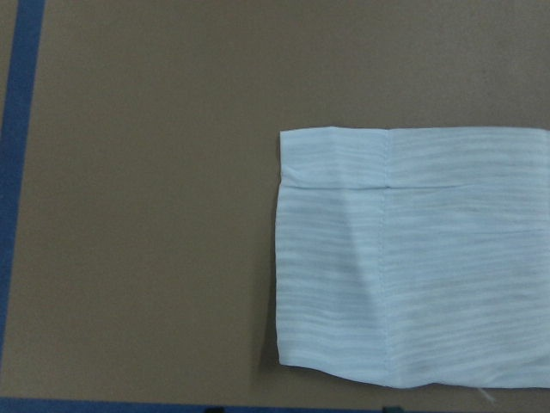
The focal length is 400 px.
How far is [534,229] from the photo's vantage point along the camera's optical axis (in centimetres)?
18.9

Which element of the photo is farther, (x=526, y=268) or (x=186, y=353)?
(x=526, y=268)

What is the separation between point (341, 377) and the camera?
0.168 metres

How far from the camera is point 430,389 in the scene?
18.3cm

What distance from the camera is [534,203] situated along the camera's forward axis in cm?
19.0

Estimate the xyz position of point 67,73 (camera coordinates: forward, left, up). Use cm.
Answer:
(16.3, 8.5, 5.5)

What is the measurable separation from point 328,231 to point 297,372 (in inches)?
2.46

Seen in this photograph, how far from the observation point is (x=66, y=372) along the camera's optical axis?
0.160 meters

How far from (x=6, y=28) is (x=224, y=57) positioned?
3.45 inches

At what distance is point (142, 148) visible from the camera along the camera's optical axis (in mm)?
166

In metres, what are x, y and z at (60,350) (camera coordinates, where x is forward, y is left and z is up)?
(0.160, 0.086, -0.057)

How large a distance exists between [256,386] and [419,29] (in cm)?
17.7

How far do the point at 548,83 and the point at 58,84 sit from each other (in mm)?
225

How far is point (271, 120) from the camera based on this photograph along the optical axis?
0.175 metres

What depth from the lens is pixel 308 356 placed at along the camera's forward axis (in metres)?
0.168

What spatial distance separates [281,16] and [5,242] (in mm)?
148

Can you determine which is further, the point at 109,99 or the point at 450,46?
the point at 450,46

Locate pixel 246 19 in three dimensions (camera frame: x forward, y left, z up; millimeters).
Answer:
(174, 13, 82)

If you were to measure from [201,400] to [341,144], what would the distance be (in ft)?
0.410

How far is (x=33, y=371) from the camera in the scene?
0.519 ft
